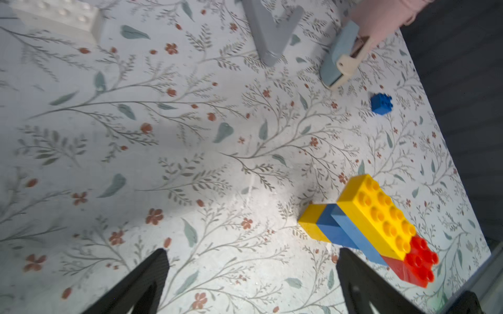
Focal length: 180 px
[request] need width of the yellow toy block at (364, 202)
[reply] 36 millimetres
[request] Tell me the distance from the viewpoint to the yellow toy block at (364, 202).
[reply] 143 millimetres
